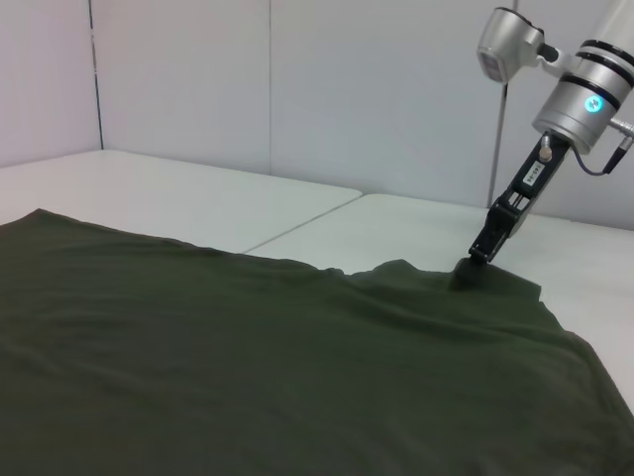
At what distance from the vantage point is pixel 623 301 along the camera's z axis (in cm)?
53.8

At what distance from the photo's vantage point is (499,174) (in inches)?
32.03

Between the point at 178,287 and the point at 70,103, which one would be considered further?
the point at 70,103

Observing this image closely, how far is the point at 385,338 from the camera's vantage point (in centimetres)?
45.6

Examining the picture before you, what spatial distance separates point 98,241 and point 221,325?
249mm

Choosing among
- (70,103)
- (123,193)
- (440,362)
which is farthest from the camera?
(70,103)

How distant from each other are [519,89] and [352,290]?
1.316 feet

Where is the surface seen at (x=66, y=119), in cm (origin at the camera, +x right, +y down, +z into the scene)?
(-42.0, -21.1, 105.0)

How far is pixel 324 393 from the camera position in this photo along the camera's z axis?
0.385m

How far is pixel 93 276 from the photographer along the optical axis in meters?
0.558

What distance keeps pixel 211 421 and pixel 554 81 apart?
2.012ft

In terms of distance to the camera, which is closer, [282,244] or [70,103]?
[282,244]

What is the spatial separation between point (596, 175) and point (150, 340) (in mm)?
577

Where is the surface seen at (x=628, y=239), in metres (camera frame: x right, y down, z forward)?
(0.372, -0.002, 0.713)

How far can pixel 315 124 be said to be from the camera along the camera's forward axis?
0.918 meters

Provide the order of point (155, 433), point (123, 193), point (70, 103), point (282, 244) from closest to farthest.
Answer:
point (155, 433), point (282, 244), point (123, 193), point (70, 103)

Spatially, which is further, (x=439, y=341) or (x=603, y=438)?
(x=439, y=341)

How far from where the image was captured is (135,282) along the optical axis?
547 millimetres

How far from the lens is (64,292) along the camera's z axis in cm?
52.6

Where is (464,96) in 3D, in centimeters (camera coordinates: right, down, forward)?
(20.4, -19.2, 80.4)

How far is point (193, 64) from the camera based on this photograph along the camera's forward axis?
986 mm

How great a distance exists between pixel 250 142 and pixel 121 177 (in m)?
0.209

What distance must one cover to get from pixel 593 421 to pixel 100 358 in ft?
1.049
